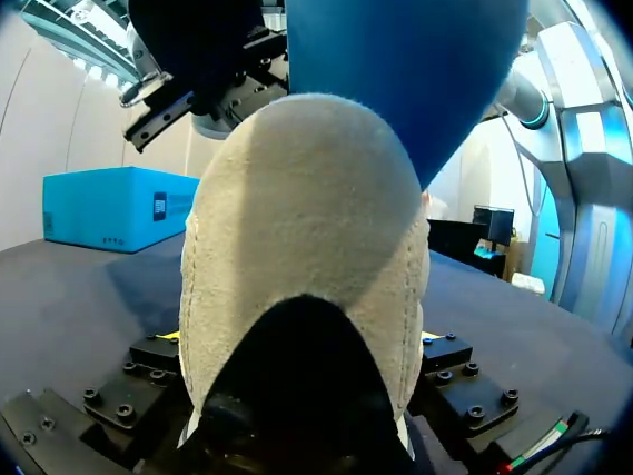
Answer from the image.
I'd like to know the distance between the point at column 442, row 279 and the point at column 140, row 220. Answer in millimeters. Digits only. 504
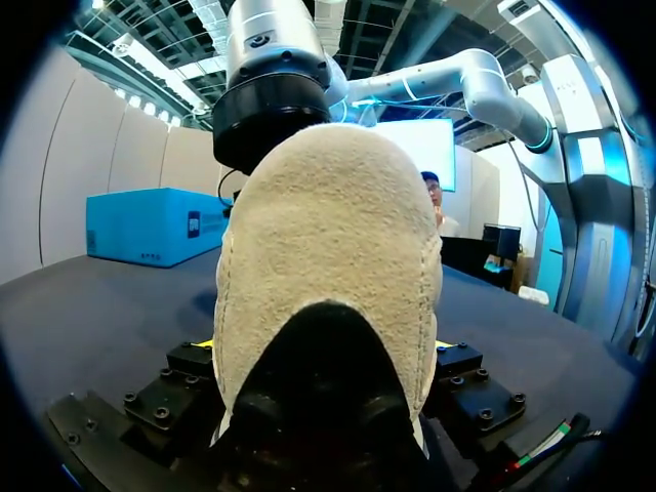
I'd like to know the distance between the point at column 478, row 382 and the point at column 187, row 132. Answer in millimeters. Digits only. 2860
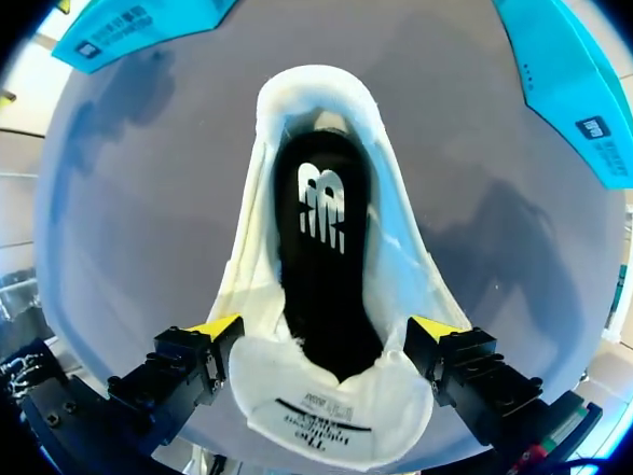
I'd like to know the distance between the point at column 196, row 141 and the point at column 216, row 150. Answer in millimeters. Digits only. 26
